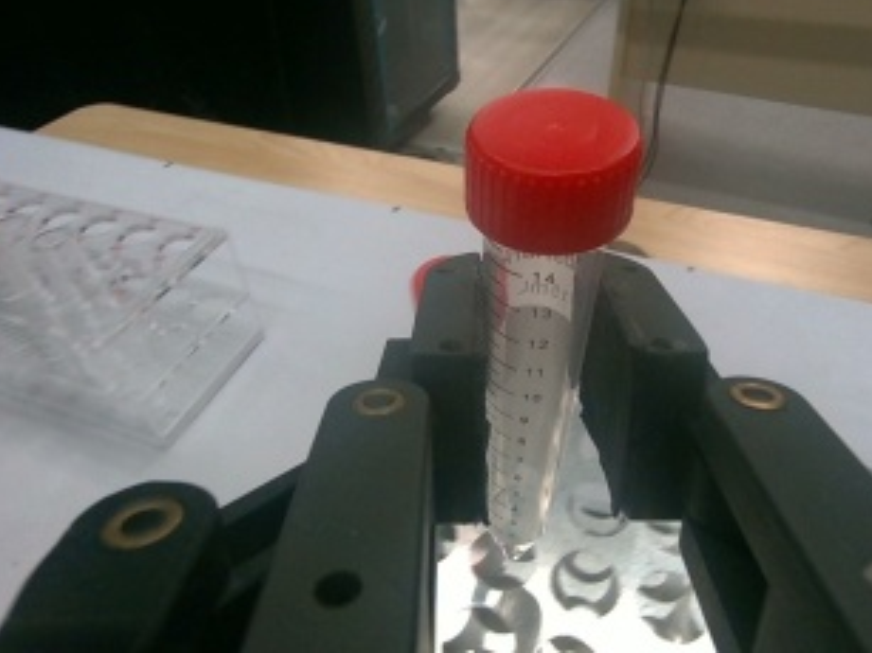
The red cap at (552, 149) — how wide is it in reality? 0.017 meters
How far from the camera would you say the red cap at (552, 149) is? 0.059 meters
